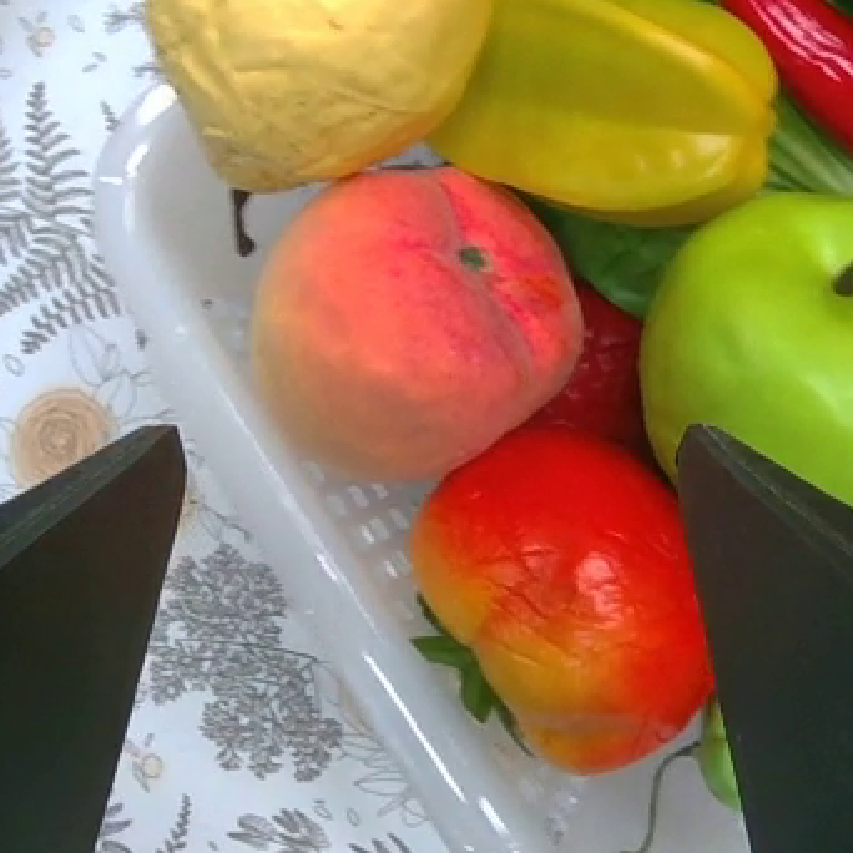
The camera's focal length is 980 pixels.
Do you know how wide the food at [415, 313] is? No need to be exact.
About 78 mm.
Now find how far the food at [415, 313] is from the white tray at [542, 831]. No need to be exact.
About 124 mm.
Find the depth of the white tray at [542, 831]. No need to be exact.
About 225 mm.
